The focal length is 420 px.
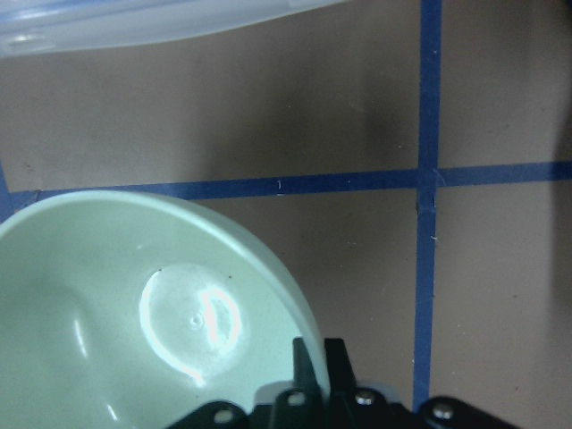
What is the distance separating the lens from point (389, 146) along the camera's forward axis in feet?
0.706

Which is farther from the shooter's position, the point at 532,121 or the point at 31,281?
the point at 532,121

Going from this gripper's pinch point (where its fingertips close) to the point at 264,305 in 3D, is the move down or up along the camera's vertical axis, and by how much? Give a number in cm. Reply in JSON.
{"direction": "up", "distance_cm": 1.9}

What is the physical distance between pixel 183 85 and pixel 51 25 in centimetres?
7.9

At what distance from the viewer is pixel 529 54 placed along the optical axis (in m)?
0.199

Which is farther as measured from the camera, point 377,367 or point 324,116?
point 377,367

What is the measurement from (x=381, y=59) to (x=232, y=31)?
0.074 metres

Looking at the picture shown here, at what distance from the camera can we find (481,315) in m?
0.239

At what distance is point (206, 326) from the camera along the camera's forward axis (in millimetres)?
191

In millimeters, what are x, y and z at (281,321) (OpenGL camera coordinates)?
(-3, -44, -171)

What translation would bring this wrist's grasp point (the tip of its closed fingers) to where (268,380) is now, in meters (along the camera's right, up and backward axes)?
(-0.020, -0.014, -0.020)

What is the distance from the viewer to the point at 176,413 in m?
0.188

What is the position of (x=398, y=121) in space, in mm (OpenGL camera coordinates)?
(56, 47, -212)

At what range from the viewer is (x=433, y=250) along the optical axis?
230 mm

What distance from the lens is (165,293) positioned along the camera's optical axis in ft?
0.626

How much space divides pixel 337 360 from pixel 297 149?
0.115m

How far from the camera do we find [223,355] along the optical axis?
0.192m

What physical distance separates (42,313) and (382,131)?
18.0 centimetres

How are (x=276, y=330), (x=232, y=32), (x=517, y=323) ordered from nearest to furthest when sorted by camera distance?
(x=276, y=330) < (x=232, y=32) < (x=517, y=323)

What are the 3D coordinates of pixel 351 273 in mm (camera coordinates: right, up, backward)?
(36, -34, -235)

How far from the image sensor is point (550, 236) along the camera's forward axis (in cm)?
22.4

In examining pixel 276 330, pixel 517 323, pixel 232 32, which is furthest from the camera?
pixel 517 323

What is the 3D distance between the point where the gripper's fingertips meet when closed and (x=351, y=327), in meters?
0.089

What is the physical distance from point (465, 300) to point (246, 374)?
13.2cm

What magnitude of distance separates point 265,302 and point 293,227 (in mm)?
63

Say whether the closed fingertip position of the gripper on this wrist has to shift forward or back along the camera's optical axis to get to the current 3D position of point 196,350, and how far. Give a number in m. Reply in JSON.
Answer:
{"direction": "forward", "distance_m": 0.030}
